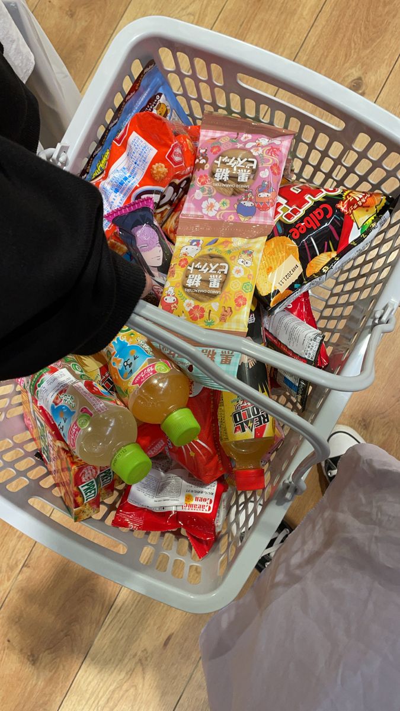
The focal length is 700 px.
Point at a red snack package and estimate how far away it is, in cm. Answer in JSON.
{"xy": [147, 164], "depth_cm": 69.6}
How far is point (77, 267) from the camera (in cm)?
44.6
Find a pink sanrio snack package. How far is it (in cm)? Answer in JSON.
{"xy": [234, 177], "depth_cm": 68.8}
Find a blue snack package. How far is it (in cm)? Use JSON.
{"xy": [133, 104], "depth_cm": 73.4}
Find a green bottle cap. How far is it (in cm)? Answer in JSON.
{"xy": [131, 463], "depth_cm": 63.2}
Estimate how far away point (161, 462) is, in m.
0.791
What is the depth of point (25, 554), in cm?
98.3
